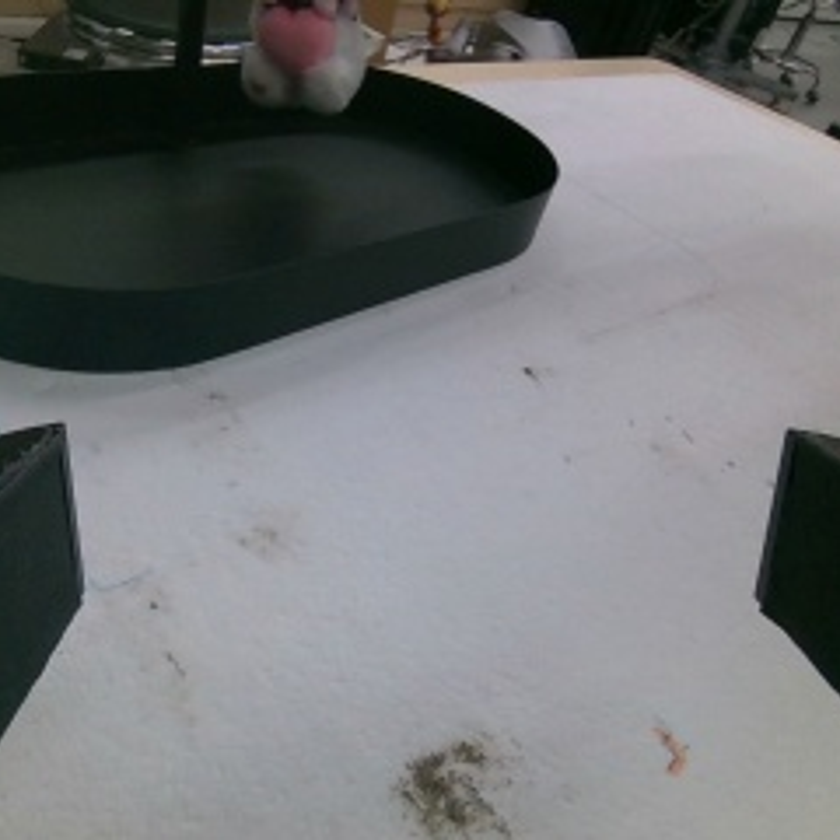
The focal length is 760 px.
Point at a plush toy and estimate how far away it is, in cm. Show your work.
Location: (302, 61)
Opposite edges: (243, 57), (365, 57)
Size in pixels = 365 - 243 = 122 px
Physical size ≈ 5.5 cm
Distance = focal length * physical size / size in pixels = 760 * 5.5 / 122 = 34.3 cm
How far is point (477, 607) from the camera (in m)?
0.197
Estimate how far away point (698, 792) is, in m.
0.170
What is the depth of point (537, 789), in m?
0.163
